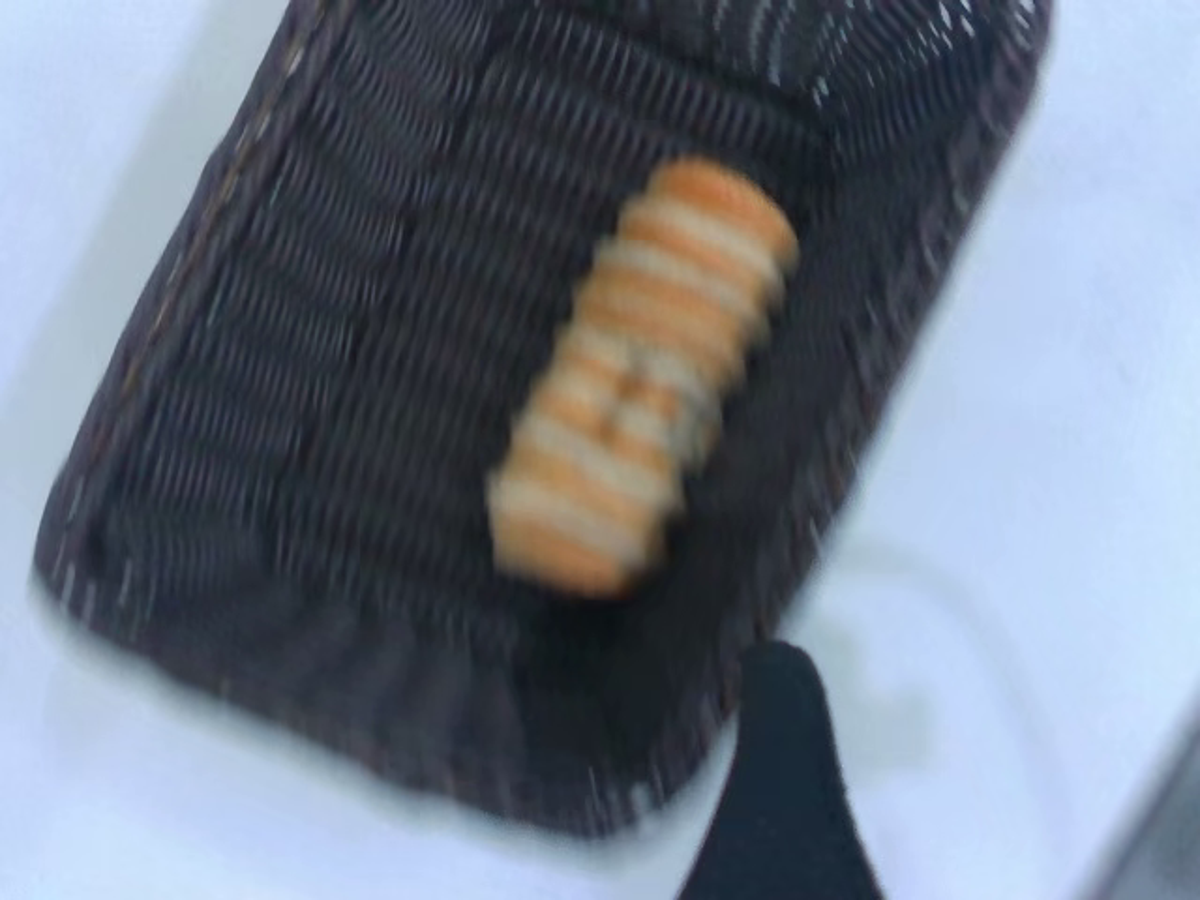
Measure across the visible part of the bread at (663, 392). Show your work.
Real span ~ 6.2 cm
Edge pixels: (557, 341), (721, 420)
Apparent span = sqrt((721 - 557)**2 + (420 - 341)**2) = 182 px
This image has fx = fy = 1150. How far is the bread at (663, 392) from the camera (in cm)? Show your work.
Distance from the camera = focal length * real span / apparent span = 1150 * 6.2 / 182 = 39.2 cm
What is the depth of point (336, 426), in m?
0.419
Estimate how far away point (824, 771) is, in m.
0.100
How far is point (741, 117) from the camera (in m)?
0.433
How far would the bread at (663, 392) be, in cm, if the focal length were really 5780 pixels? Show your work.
Distance from the camera = focal length * real span / apparent span = 5780 * 6.2 / 182 = 196.9 cm
